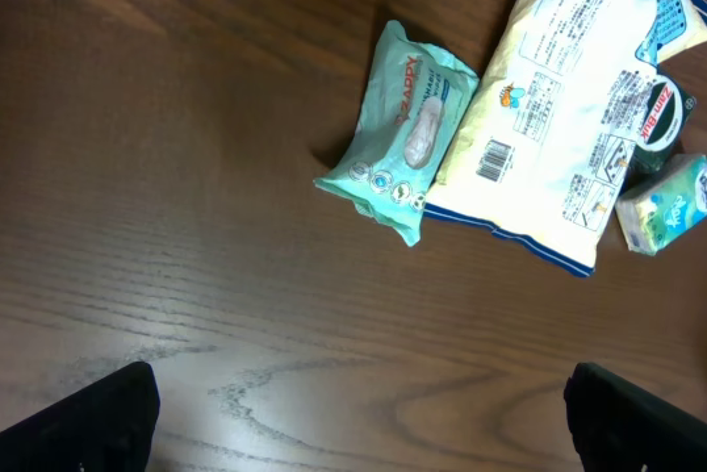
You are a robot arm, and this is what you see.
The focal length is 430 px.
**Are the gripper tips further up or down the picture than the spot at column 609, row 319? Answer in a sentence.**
In the picture, the gripper tips appear further down.

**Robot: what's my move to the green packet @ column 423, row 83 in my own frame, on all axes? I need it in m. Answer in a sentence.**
Expressed in the hand's own frame, the displacement to the green packet @ column 423, row 83 is 0.039 m right, 0.043 m up and 0.193 m forward.

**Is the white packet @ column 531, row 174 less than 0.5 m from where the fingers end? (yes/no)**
yes

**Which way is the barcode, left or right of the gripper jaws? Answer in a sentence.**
Aligning the TCP with the barcode requires a shift to the right.

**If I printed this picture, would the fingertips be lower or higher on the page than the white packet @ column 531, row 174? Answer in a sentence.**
In the picture, the fingertips appear lower than the white packet @ column 531, row 174.

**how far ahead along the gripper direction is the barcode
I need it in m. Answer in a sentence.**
The forward distance from the fingertips along the gripper's axis to the barcode is 0.193 m.

